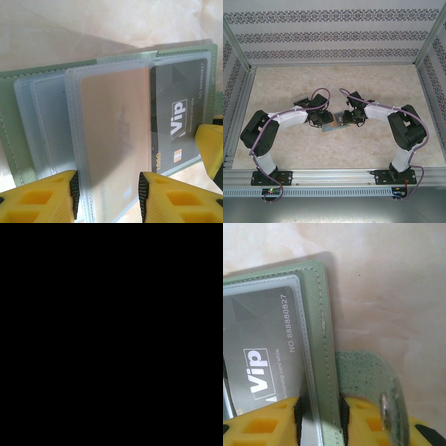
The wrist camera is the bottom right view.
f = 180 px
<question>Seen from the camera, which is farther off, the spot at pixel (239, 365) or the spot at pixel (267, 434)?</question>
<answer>spot at pixel (239, 365)</answer>
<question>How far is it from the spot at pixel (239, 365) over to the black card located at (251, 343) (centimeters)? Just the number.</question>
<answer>1.6</answer>
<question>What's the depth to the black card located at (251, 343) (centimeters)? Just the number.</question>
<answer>9.0</answer>
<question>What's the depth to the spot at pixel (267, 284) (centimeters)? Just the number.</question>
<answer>8.4</answer>
